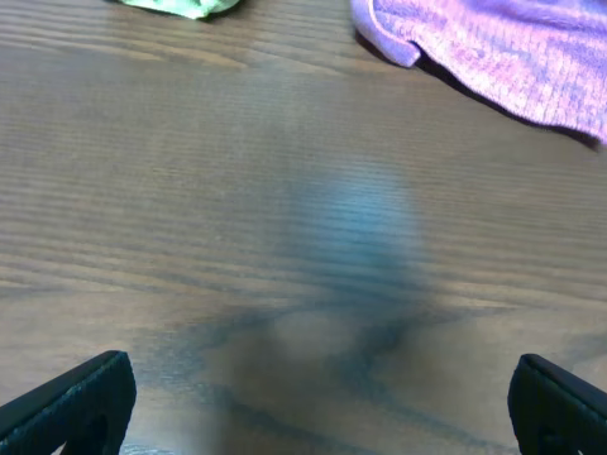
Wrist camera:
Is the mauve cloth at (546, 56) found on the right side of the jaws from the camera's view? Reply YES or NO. YES
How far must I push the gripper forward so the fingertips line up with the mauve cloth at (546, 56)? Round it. 11 in
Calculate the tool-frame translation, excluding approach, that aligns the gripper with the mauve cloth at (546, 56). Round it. right 7 in and up 2 in
